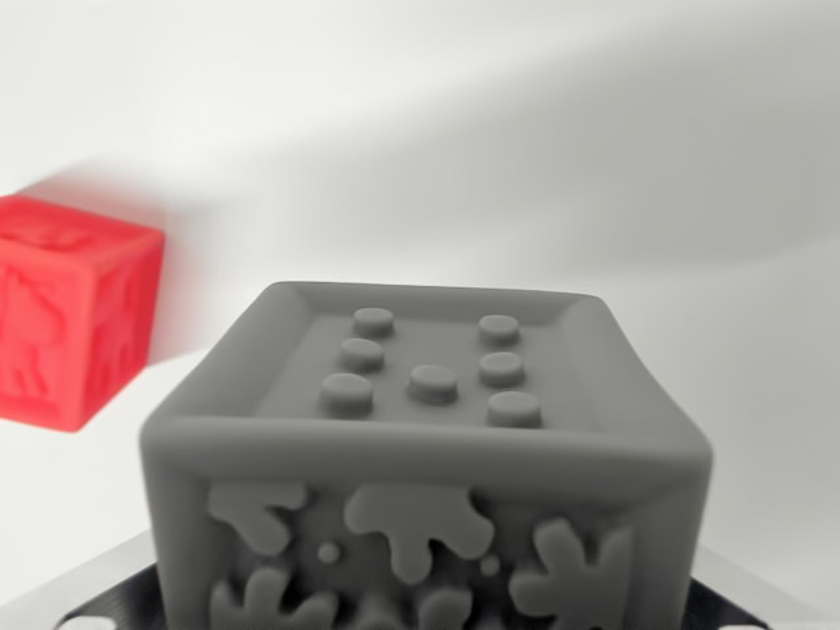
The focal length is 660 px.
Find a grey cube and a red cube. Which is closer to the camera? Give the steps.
Grey cube: at (427, 458), depth ~ 6.8 cm
Red cube: at (80, 272), depth ~ 18.9 cm
Comparison: 6.8 < 18.9
Answer: grey cube
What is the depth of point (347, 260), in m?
0.239
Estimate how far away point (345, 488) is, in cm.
7.0
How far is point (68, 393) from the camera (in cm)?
20.2
